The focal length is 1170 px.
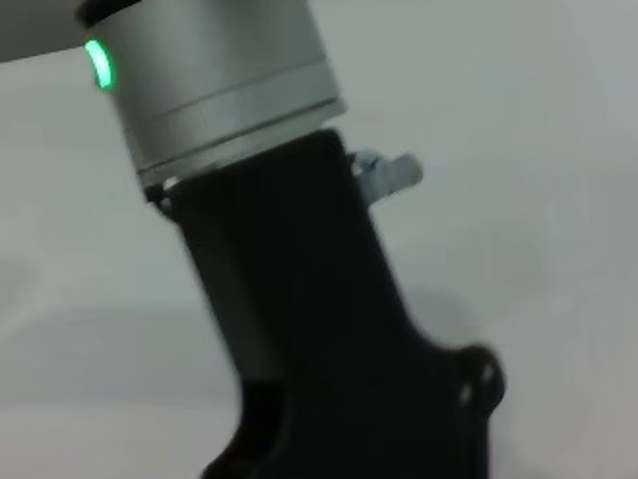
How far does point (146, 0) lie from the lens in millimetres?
259

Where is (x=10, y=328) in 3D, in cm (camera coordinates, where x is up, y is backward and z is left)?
(-3.8, -49.9, 13.1)

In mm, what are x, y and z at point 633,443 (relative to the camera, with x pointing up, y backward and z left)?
(-70, -421, -109)

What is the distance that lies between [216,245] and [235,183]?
0.016 metres

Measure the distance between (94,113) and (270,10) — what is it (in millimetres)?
417

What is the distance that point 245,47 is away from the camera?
263mm

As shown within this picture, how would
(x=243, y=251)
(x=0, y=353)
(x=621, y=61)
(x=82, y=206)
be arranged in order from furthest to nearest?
(x=621, y=61), (x=82, y=206), (x=0, y=353), (x=243, y=251)

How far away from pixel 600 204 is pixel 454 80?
14.8cm

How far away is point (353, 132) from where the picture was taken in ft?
2.047

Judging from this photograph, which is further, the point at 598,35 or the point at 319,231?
the point at 598,35

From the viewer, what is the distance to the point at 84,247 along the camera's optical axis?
548 millimetres

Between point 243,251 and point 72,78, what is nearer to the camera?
point 243,251

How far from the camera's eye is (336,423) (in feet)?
0.895

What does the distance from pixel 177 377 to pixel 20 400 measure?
0.202 ft

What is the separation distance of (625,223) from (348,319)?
29.2cm

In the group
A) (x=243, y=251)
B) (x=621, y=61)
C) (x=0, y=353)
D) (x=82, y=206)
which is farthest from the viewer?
(x=621, y=61)

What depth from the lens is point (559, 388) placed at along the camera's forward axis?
445mm

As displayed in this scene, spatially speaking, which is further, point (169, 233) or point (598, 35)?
point (598, 35)

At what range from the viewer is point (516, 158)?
1.932 ft

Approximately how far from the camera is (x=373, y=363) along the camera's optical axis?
27.8cm

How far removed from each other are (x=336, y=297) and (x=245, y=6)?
0.230 ft

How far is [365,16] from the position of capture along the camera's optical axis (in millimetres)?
754

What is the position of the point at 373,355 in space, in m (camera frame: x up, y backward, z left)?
(-0.027, -0.278, -0.013)
